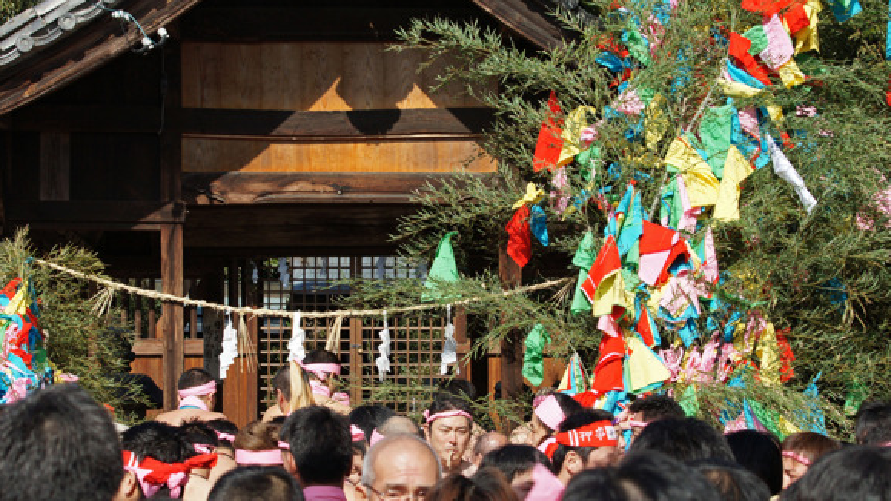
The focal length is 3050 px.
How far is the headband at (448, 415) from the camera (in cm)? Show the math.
Edges: (425, 419), (471, 416)
Real span: about 15.2 cm
Span in the image = sqrt((471 - 425)^2 + (419 - 416)^2) = 46 px
Distance = focal length * real span / span in the image = 3050 * 15.2 / 46 = 1007.8 cm
